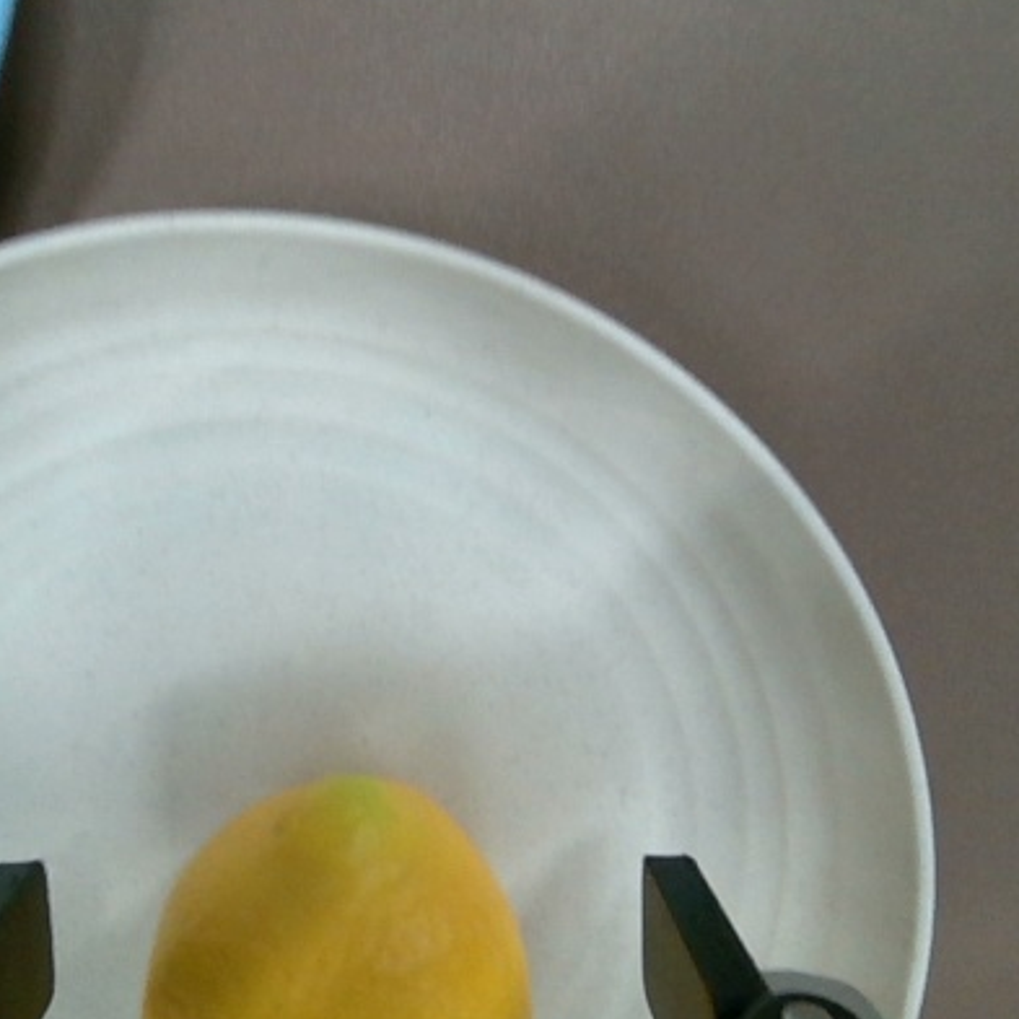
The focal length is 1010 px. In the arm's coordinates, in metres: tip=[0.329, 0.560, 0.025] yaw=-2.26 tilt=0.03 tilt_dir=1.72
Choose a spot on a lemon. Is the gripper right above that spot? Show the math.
Lemon: at (335, 958)
Where the gripper would land: (347, 874)
Error right in the picture ≈ 0.000 m
Error up in the picture ≈ -0.004 m
Picture right, in the arm's axes = (cos(yaw), sin(yaw)) = (cos(-2.26), sin(-2.26)) = (-0.636, -0.772)
Picture up, in the arm's axes = (-sin(yaw), cos(yaw)) = (0.772, -0.636)
Move = error right × picture right + error up × picture up = 0.000 × (-0.636, -0.772) + (-0.004) × (0.772, -0.636) = (-0.003, 0.003) m
Target = tip + move = (0.329, 0.560) + (-0.003, 0.003) = (0.326, 0.563) m
Length of the move = √((-0.003)² + 0.003²) = 0.004 m
Lined up (within 0.02 m)? 0.004 < 0.02, so yes
